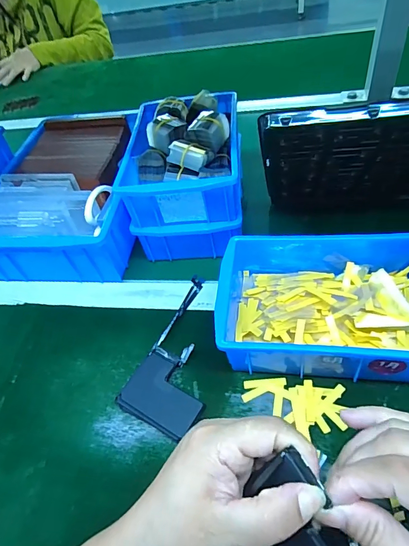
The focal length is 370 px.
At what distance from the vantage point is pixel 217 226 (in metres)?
0.42

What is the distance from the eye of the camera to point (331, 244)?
0.41 m

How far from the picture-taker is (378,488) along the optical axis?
0.541ft

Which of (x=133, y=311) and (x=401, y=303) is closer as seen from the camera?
(x=401, y=303)

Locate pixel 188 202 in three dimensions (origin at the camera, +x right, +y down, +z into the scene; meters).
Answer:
(-0.017, -0.076, 0.403)

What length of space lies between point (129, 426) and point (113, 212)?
8.94 inches

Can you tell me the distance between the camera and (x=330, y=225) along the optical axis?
0.52 m

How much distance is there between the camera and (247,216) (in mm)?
635

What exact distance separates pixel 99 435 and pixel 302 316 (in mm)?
224

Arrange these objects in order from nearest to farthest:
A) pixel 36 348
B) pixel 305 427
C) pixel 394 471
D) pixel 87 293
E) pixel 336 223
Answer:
pixel 394 471, pixel 305 427, pixel 36 348, pixel 87 293, pixel 336 223

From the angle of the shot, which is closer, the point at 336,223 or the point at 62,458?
the point at 62,458

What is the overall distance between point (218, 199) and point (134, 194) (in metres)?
0.09

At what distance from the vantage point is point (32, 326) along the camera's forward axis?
1.451ft

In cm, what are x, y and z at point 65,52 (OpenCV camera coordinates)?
(-40.6, -64.1, 108.2)

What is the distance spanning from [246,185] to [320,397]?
14.69 inches

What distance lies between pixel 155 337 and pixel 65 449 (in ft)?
0.44

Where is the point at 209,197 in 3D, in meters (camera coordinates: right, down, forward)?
(0.005, -0.080, 0.394)

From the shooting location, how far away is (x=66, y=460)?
0.34 m

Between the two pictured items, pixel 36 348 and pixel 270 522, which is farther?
pixel 36 348

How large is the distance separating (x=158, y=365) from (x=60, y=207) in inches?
9.17

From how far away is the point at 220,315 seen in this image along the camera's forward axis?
1.116ft

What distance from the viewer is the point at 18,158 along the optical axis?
1.840 ft

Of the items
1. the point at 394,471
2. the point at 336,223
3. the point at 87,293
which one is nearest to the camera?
the point at 394,471
